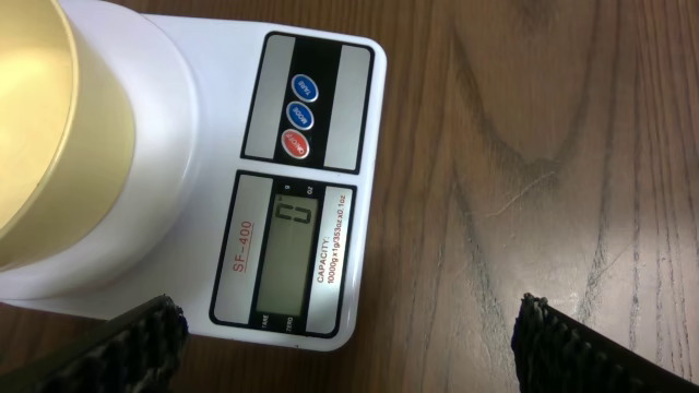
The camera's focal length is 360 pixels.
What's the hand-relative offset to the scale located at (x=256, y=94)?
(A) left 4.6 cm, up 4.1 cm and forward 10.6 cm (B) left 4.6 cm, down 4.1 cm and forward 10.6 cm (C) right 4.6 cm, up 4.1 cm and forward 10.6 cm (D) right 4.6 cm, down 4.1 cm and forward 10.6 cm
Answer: A
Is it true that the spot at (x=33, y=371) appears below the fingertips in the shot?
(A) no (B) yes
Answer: B
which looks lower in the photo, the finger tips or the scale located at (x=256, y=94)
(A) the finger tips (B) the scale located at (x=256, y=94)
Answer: A
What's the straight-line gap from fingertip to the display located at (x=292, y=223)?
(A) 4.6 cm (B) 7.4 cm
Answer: B
